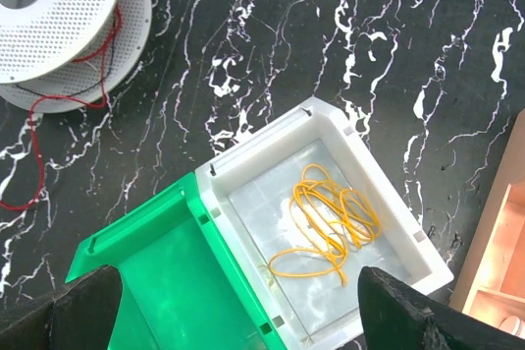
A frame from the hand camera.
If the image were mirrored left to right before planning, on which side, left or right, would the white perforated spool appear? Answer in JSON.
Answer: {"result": "right"}
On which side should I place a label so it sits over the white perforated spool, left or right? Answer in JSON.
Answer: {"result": "left"}
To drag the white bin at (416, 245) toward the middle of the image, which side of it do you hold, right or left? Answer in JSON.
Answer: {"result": "left"}
